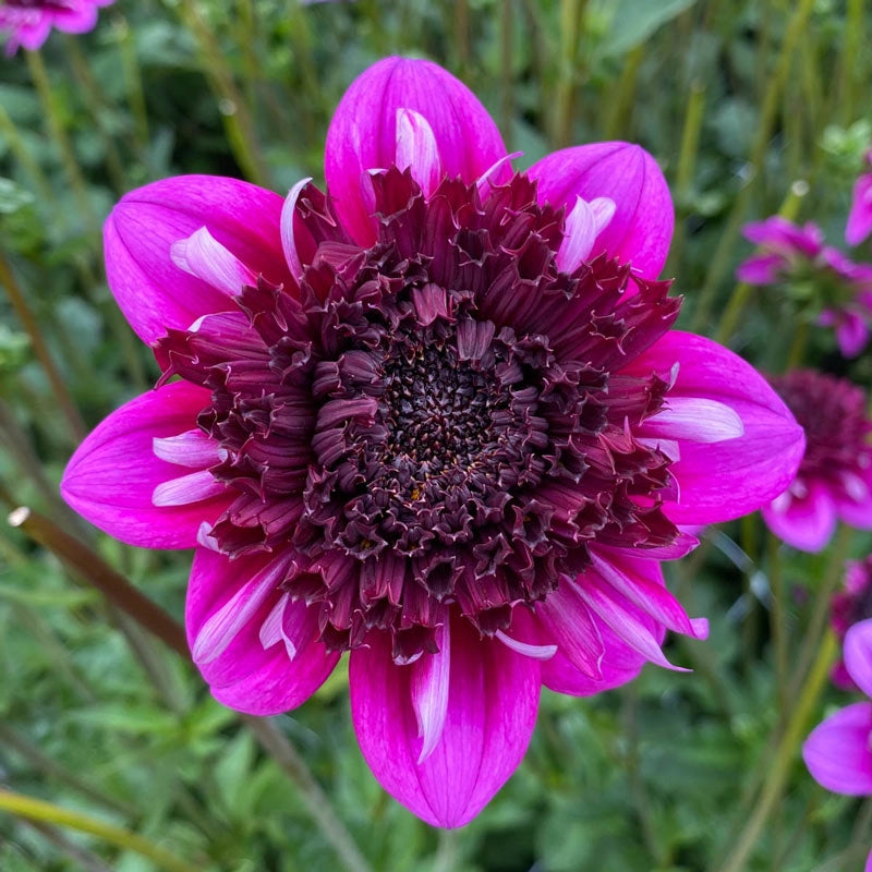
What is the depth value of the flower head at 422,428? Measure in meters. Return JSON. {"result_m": 0.193}
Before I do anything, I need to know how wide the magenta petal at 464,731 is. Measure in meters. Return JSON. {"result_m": 0.025}
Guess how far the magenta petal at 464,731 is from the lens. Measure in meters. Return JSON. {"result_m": 0.185}
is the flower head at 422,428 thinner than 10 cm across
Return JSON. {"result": true}
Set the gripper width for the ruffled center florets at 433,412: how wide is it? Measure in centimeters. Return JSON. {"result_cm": 6.3}
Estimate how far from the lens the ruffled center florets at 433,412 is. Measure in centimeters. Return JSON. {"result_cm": 19.4}
